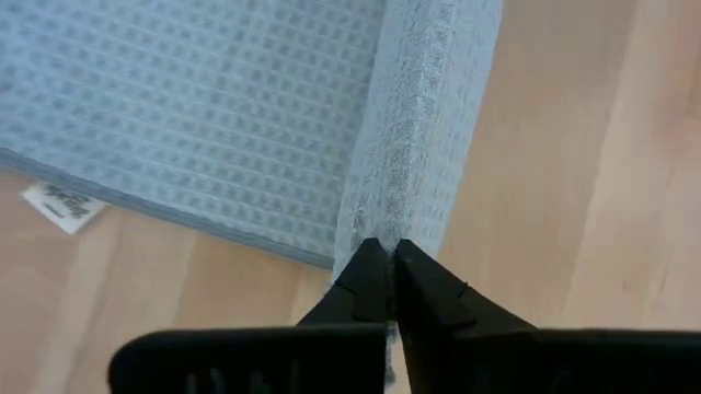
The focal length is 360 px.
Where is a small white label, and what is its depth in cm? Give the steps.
Pixel: (69, 208)
Opposite edges: (55, 224), (66, 191)
Size in the image = √((66 - 55)² + (224 - 191)²) = 35 px
Real size ≈ 1.4 cm
Distance from the camera = focal length × real size / size in the image = 360 × 1.4 / 35 = 14.4 cm
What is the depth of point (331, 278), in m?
0.16
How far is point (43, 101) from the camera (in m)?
0.14
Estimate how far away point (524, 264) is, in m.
0.18
